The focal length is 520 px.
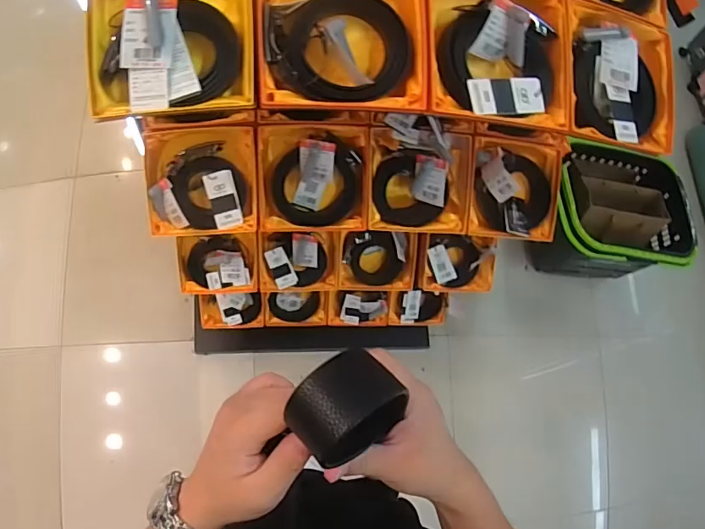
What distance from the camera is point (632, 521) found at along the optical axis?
5.131 feet

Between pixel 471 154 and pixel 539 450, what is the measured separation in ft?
3.897

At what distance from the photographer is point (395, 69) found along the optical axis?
18.38 inches

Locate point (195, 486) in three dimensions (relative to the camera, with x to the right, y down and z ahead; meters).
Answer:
(-0.104, 0.148, 0.317)

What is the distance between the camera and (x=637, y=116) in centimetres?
50.3

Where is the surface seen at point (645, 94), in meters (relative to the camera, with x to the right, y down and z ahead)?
(0.329, -0.204, 0.496)

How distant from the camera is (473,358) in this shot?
1.590 meters

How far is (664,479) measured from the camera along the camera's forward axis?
1.684m

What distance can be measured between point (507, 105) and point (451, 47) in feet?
0.247

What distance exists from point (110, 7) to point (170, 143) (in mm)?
269

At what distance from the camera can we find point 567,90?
485 millimetres

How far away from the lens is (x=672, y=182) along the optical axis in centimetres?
153.0

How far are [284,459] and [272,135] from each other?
1.654ft

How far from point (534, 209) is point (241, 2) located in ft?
1.764

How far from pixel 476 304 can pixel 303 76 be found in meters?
1.322

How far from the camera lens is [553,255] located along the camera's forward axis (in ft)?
5.740

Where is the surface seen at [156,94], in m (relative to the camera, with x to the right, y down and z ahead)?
(-0.165, -0.159, 0.428)

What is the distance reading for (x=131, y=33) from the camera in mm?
405
